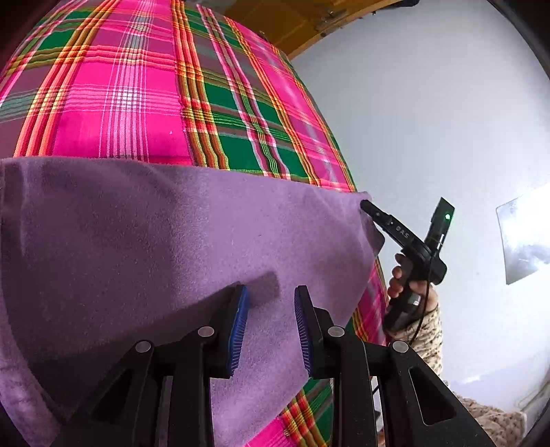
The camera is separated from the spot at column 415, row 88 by 62.1 cm.
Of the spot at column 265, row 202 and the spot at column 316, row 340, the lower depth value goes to the spot at column 316, row 340.
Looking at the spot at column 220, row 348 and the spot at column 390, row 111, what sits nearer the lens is the spot at column 220, row 348.
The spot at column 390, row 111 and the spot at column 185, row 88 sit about 95.2 cm from each other.
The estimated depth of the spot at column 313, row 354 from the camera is 7.1 cm.
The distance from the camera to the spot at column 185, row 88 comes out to 14.8 cm.
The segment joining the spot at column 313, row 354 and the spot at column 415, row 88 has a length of 109.4 cm.
